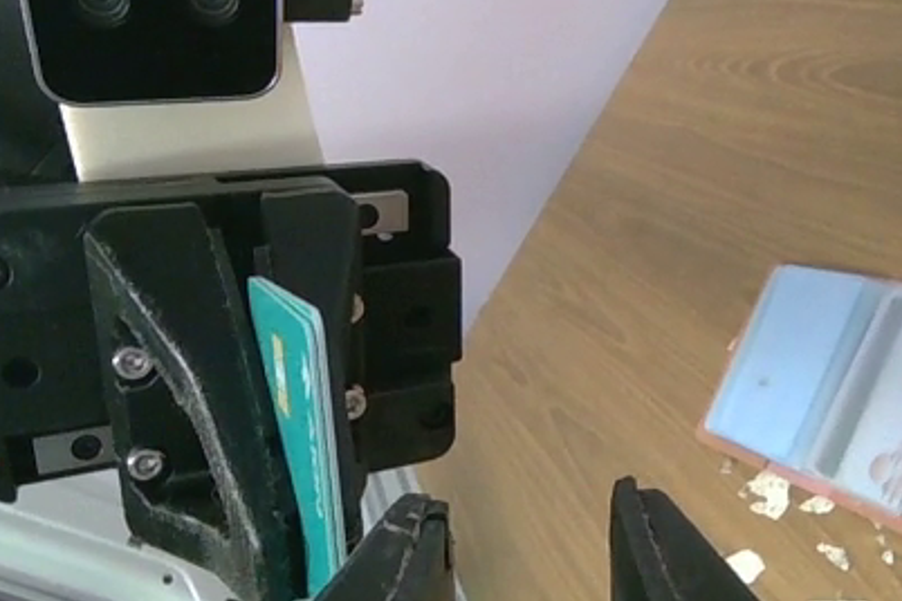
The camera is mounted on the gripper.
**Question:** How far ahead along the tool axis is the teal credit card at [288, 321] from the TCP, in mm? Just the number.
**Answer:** 24

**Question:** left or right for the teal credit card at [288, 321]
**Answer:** left

